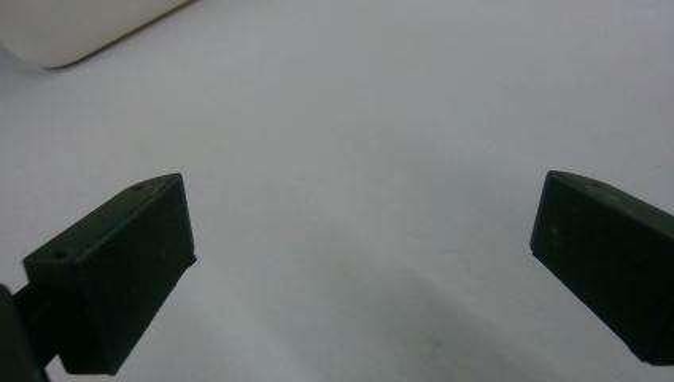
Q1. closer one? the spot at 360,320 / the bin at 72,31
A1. the spot at 360,320

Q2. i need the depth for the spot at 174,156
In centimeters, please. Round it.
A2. ~21 centimeters

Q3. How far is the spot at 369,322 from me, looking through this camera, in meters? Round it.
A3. ~0.13 meters

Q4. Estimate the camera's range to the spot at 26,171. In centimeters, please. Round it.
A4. ~22 centimeters

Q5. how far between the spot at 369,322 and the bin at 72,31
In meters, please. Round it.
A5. ~0.33 meters

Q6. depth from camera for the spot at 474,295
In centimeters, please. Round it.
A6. ~14 centimeters

